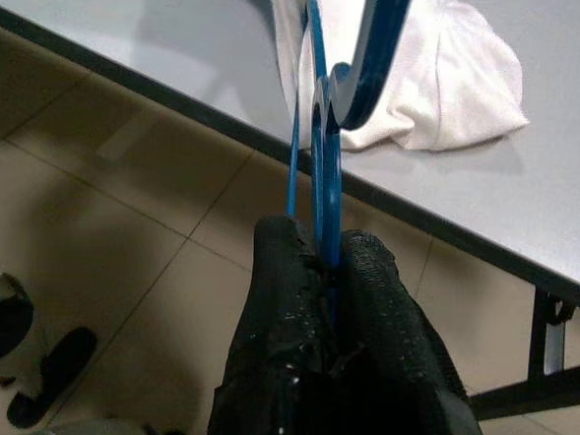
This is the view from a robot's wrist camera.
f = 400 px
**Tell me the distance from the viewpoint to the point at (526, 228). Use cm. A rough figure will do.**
21 cm

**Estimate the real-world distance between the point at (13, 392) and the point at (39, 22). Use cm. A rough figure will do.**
76 cm

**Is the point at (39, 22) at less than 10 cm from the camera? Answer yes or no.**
no

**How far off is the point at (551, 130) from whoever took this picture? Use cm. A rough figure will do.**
25 cm

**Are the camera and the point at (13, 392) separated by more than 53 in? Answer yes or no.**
no

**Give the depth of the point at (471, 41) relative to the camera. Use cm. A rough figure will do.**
25 cm

